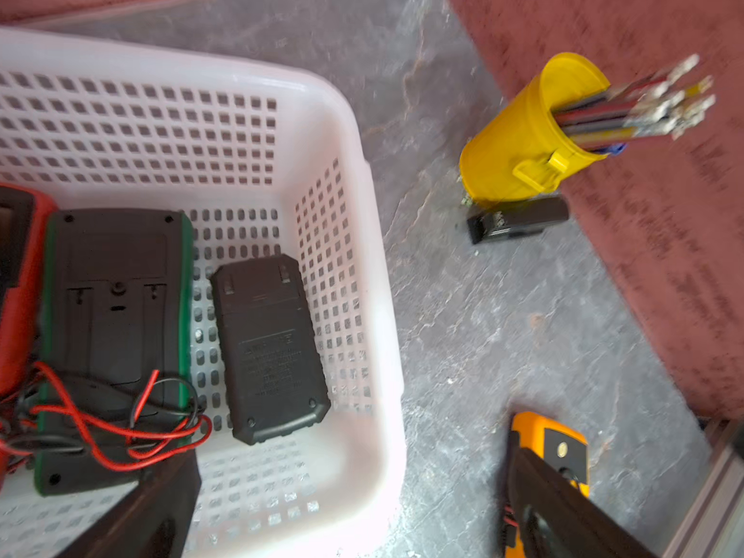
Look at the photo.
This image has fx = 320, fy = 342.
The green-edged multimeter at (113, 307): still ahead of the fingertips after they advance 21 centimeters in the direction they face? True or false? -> False
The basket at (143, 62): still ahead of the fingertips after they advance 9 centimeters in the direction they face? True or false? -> True
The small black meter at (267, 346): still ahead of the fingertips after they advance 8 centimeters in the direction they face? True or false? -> True
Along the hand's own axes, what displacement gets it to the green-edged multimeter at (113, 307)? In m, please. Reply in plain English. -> The fingertips will meet the green-edged multimeter at (113, 307) after a gripper-frame move of 0.157 meters to the left, 0.021 meters down and 0.121 meters forward.
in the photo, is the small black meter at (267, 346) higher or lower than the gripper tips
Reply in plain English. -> The small black meter at (267, 346) is higher in the photo.
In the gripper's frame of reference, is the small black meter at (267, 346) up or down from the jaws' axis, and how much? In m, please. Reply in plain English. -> The up/down move of the end effector in its own frame that lines it up with the small black meter at (267, 346) is 0.048 meters down.
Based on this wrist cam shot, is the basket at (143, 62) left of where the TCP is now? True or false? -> True
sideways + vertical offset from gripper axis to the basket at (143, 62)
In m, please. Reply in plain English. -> The sideways and vertical offset from the gripper's axis to the basket at (143, 62) is 0.120 meters to the left and 0.110 meters up.
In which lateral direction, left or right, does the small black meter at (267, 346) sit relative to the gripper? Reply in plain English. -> In this image, the small black meter at (267, 346) sits on the gripper's left.
